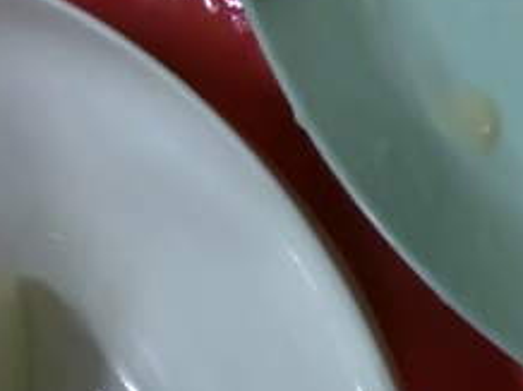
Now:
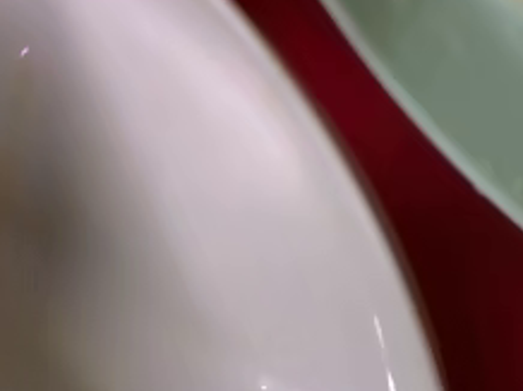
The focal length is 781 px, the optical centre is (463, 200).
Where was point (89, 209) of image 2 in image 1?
[113, 306]
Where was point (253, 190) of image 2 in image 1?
[259, 295]
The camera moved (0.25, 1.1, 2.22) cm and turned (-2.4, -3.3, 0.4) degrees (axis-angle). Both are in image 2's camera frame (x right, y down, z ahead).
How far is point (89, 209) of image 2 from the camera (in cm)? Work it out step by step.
Same point in image 1: (113, 306)
Lens distortion: small
With the camera's turn undone = (113, 306) rotated by (2.4, 3.3, -0.4) degrees = (168, 273)
Disparity in x = 168 − 89 = 79 px
Pixels from centre = 168 − 463 = -295 px
Depth = (focal length × move right − pixels from centre × move ahead) ÷ disparity = (781 × 0.25 − (-295) × 2.22) ÷ 79 = (195.25 − (-654.9)) ÷ 79 = 850.15 ÷ 79 = 10.8 cm
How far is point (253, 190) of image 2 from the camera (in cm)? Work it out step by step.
Same point in image 1: (259, 295)
Lens distortion: small
With the camera's turn undone = (259, 295) rotated by (2.4, 3.3, -0.4) degrees = (308, 262)
Disparity in y = 262 − 190 = 72 px
Pixels from centre = 262 − 200 = 62 px
Depth = (focal length × move down − pixels from centre × move ahead) ÷ disparity = (781 × 1.1 − 62 × 2.22) ÷ 72 = (859.1 − 137.64) ÷ 72 = 721.46 ÷ 72 = 10.0 cm
